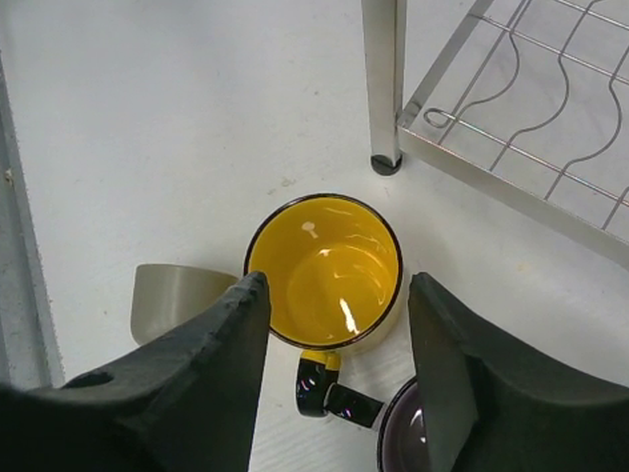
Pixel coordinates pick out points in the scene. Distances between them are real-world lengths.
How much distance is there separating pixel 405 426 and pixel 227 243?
0.195 m

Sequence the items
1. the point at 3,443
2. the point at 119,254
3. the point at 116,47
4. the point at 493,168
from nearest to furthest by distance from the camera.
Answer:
the point at 3,443
the point at 493,168
the point at 119,254
the point at 116,47

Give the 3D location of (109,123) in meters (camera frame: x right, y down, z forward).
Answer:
(-0.174, -0.096, 0.449)

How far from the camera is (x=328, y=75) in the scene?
0.425 meters

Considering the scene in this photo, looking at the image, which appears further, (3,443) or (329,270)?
(329,270)

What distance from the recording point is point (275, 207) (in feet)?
1.300

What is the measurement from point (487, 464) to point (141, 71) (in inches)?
18.21

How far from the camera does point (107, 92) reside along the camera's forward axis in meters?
0.460

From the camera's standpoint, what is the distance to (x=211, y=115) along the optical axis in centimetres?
43.3

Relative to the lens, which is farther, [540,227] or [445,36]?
[445,36]

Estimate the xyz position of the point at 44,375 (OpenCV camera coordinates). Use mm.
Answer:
(-196, 101, 389)

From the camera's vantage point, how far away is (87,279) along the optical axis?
1.330 ft

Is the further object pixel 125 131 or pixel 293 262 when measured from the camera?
pixel 125 131

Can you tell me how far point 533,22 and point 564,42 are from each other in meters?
0.030

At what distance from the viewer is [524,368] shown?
7.9cm

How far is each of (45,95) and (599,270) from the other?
47.5 cm

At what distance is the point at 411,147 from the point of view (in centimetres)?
32.8

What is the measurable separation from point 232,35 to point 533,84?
0.258 m

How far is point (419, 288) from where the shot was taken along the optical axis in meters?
0.131

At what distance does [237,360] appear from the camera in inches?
4.09

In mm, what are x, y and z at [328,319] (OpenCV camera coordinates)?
(10, 57, 361)

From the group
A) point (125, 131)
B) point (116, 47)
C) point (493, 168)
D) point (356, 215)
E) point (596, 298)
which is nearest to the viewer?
point (356, 215)

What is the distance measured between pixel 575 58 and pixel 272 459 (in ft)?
1.211
